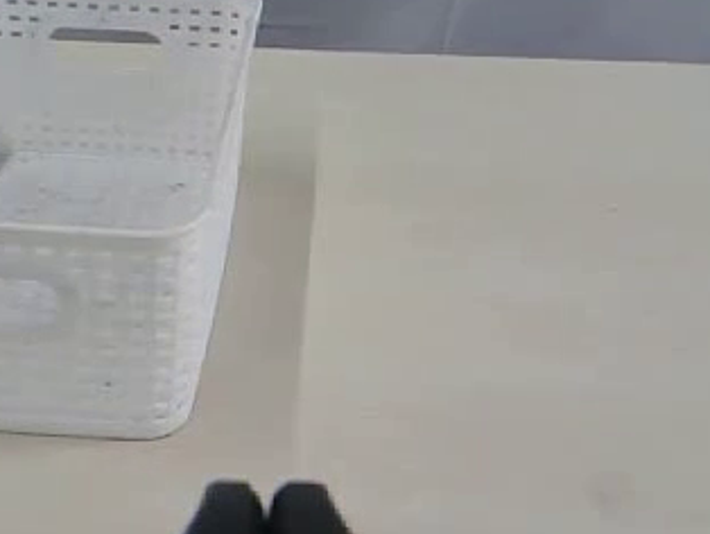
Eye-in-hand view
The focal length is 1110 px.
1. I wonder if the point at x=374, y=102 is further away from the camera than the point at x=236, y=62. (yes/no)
yes
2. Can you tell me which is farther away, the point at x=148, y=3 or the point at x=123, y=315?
the point at x=148, y=3
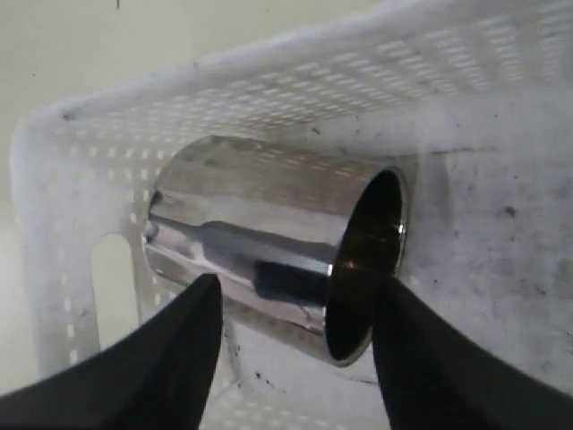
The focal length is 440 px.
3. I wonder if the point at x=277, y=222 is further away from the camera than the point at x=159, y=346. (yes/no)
yes
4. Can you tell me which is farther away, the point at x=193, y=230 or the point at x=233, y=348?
the point at x=233, y=348
